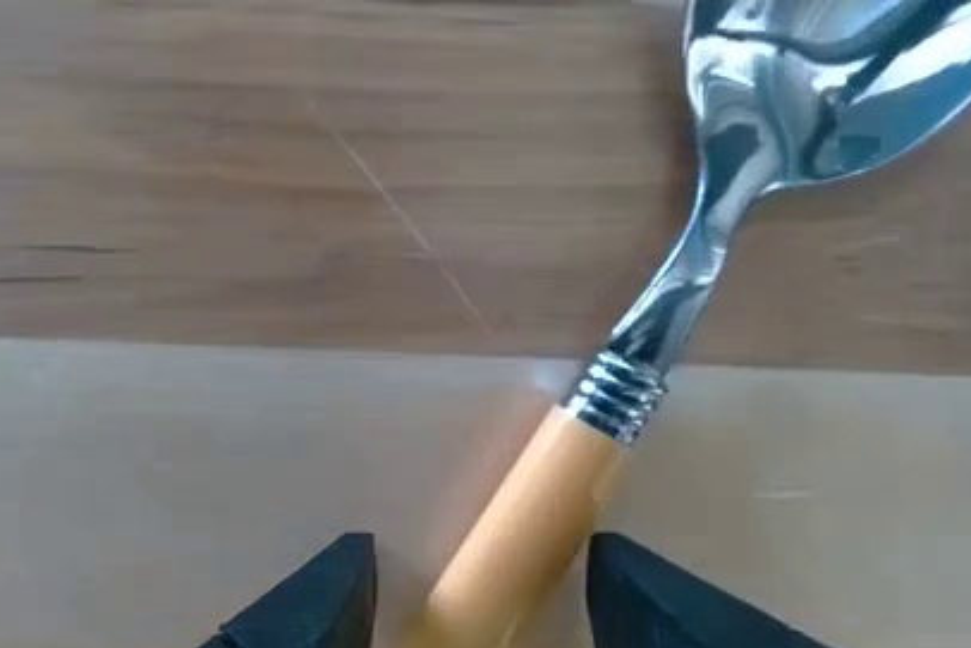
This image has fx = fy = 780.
Looking from the camera, on which side of the spoon near 828,82 would you find the orange-tan handle near 532,527, left or right? left
Which way should the wrist shift in the image, left or right, to go from hovering above the spoon near 828,82 to hovering above the orange-tan handle near 532,527? left
